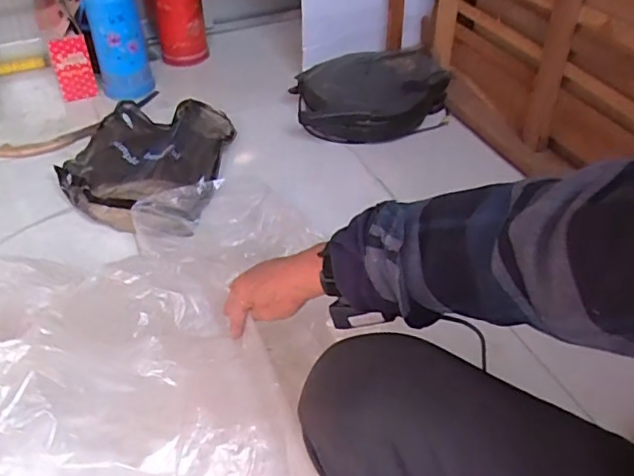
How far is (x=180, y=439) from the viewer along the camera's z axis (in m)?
0.58

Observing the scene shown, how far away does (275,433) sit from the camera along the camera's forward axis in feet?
1.95

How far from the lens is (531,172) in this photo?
136.3 centimetres

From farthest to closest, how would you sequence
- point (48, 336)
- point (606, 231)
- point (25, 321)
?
point (25, 321) → point (48, 336) → point (606, 231)

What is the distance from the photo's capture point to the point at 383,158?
1.50 metres

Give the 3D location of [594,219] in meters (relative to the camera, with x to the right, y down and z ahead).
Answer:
(0.158, -0.011, 0.326)

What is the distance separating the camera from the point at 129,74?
4.744 feet

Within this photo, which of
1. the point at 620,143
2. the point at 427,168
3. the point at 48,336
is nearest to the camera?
the point at 48,336

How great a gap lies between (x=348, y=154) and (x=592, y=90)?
57.7 cm

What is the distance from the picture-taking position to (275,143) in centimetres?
144.8

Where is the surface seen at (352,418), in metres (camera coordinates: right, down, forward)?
(0.024, 0.125, 0.387)

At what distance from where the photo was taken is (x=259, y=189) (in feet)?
3.46

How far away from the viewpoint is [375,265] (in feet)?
1.57

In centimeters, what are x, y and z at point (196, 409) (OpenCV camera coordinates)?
(-13.5, 19.1, 60.8)

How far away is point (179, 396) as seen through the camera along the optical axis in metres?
0.62

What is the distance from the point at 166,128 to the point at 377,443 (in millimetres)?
1166

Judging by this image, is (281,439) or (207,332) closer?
(281,439)

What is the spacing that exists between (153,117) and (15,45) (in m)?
0.55

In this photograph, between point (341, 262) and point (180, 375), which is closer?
point (341, 262)

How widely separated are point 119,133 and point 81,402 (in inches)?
35.24

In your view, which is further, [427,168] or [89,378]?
[427,168]

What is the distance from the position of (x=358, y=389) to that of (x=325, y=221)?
1126mm

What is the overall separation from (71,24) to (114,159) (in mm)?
430
